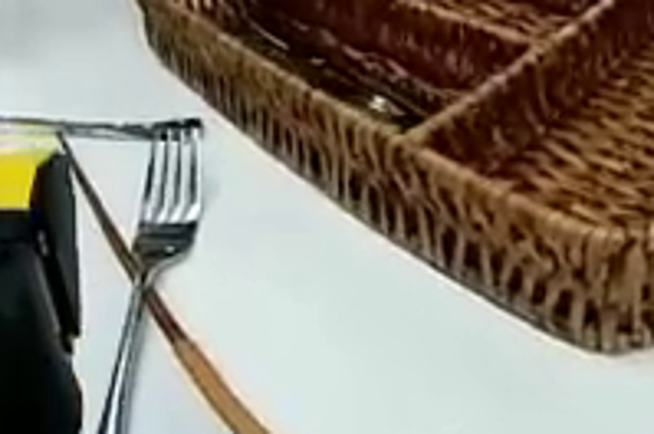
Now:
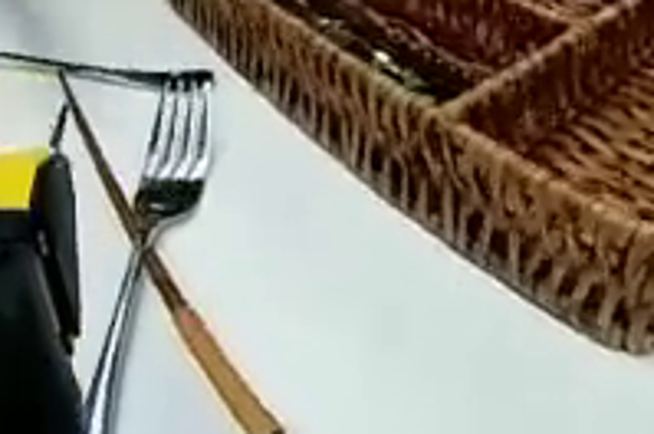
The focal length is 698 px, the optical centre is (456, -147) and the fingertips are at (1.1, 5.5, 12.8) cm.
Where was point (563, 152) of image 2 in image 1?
[536, 167]
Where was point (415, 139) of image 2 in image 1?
[386, 166]
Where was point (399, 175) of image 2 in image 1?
[377, 202]
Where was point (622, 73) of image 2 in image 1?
[591, 86]
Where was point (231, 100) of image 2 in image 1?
[220, 144]
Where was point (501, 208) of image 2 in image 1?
[469, 224]
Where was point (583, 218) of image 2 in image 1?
[540, 227]
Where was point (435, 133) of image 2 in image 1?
[401, 158]
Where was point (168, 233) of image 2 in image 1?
[166, 273]
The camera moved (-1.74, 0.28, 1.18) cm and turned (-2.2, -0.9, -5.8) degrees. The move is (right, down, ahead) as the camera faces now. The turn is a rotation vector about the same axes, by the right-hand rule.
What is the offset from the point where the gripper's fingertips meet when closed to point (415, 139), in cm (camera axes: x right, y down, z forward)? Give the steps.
Same point in image 1: (386, 166)
Lens distortion: too large to triangulate
Depth ~ 20.8 cm
Right of the camera ~ -1.3 cm
Down from the camera ~ 9.1 cm
Offset = (right, down, depth) - fingertips = (-1.3, 9.1, 20.8) - (1.1, 5.5, 12.8) = (-2.4, 3.6, 8.0) cm
Between the fingers? no
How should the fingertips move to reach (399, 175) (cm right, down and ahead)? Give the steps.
Same point in image 1: (377, 202)
Lens distortion: too large to triangulate
Depth ~ 22.0 cm
Right of the camera ~ -1.9 cm
Down from the camera ~ 11.0 cm
Offset = (right, down, depth) - fingertips = (-1.9, 11.0, 22.0) - (1.1, 5.5, 12.8) = (-3.0, 5.5, 9.2) cm
Between the fingers? no
